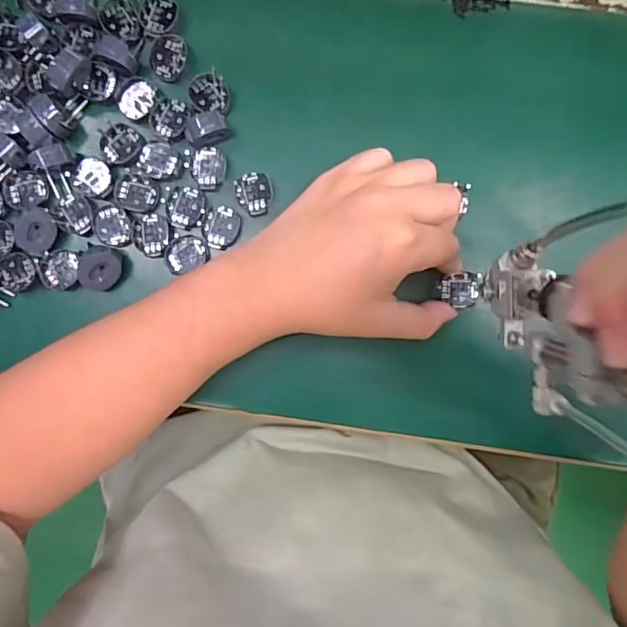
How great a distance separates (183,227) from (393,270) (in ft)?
0.471

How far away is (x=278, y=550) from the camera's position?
0.319 m

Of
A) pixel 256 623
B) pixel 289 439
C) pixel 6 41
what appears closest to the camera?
pixel 256 623

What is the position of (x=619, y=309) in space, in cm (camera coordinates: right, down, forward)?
(9.2, -0.2, 16.8)

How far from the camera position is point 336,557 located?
12.67 inches

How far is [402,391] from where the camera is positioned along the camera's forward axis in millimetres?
368

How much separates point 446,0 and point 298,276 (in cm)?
21.8

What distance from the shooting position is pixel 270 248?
11.63 inches

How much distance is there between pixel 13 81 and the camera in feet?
1.054

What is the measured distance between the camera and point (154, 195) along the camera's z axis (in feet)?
1.091

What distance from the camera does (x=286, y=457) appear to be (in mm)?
396

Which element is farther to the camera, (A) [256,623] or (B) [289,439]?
(B) [289,439]

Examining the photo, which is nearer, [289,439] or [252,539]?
[252,539]

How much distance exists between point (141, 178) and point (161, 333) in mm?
113

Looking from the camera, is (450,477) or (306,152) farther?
(450,477)

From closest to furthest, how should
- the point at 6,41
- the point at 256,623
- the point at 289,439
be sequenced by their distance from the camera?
the point at 256,623
the point at 6,41
the point at 289,439

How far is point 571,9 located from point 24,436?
1.430ft

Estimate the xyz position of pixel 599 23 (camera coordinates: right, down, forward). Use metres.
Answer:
(0.186, -0.192, 0.350)

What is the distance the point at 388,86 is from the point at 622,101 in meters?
0.153

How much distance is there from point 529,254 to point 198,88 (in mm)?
226

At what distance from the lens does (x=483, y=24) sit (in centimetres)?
34.2

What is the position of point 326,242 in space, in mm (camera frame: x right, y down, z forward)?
(6, -40, 286)

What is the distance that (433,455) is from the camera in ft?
1.459
